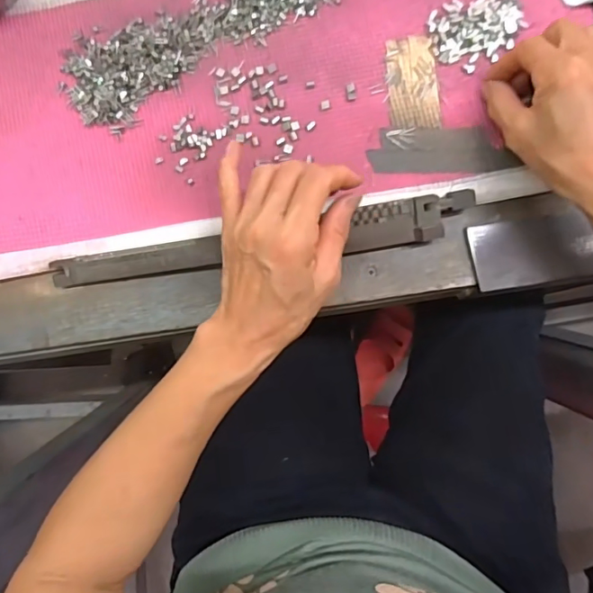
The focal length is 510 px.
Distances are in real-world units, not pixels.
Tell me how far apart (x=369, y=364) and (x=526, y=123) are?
75.7 cm

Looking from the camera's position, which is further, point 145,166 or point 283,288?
point 145,166

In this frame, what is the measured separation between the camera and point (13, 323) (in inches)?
14.77

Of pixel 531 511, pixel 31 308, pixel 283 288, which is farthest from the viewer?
pixel 531 511

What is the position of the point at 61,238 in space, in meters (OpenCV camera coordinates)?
(-0.184, -0.045, 0.377)

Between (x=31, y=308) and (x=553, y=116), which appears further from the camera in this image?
(x=31, y=308)

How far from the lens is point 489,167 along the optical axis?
1.276ft

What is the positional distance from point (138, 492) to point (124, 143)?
0.257 meters

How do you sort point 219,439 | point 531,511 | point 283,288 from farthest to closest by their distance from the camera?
point 219,439
point 531,511
point 283,288

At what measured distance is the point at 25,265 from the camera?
371 mm

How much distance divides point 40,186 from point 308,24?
0.248 meters

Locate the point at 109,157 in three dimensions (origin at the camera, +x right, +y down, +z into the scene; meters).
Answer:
(-0.148, -0.110, 0.384)

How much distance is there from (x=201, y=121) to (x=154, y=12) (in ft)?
0.341

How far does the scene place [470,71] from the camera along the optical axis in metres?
0.398

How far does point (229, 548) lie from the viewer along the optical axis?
1.493 feet

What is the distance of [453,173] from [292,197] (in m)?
0.147

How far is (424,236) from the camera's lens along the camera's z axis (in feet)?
1.238

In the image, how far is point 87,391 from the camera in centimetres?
101.5

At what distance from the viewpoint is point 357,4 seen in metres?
0.404

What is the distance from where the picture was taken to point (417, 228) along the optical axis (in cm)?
37.7

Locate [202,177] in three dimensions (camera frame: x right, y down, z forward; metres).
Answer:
(-0.073, -0.092, 0.383)

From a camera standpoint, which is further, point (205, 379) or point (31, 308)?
point (31, 308)

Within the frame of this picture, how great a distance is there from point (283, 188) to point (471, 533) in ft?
1.226
